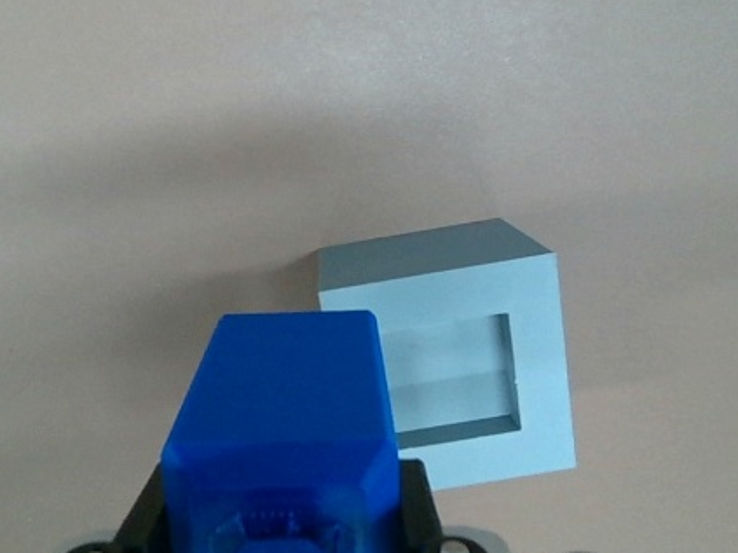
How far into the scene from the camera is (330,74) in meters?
0.312

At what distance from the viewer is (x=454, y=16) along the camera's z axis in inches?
12.19

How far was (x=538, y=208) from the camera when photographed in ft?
1.096

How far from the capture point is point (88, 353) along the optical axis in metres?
0.337

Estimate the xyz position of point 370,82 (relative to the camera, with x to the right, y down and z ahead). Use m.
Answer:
(0.001, -0.092, 0.314)

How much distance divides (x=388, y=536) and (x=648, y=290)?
261mm

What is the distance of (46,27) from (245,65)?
0.094m

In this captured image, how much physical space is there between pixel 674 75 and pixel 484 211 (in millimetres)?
111

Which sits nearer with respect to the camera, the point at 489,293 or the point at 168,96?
the point at 489,293

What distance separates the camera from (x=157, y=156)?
0.316 m

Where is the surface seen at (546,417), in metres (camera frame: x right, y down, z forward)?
(0.070, 0.056, 0.272)

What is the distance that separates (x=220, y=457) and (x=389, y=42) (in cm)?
23.6

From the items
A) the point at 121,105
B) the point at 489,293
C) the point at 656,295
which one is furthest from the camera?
the point at 656,295

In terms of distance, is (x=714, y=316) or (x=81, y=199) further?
(x=714, y=316)

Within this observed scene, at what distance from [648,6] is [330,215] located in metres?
0.179

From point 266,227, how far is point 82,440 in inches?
5.88

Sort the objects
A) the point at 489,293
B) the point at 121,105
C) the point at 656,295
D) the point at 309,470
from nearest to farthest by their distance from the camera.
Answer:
the point at 309,470
the point at 489,293
the point at 121,105
the point at 656,295

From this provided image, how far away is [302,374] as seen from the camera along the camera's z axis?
0.515 ft

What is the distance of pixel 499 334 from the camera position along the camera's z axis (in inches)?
10.62

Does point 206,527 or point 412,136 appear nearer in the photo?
point 206,527

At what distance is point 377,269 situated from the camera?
27.5cm

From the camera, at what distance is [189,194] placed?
0.321 meters

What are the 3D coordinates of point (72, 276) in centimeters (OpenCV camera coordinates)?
(-14.7, 0.0, 32.7)
